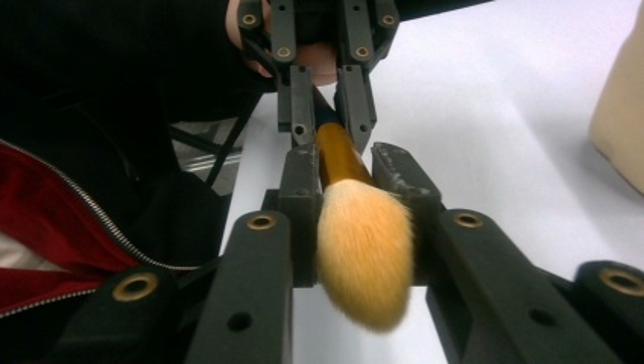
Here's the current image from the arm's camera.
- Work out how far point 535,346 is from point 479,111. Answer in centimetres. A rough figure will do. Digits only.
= 29
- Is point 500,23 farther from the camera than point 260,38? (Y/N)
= Y
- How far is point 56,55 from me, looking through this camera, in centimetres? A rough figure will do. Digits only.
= 28
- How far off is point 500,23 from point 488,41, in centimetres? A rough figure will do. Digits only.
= 4
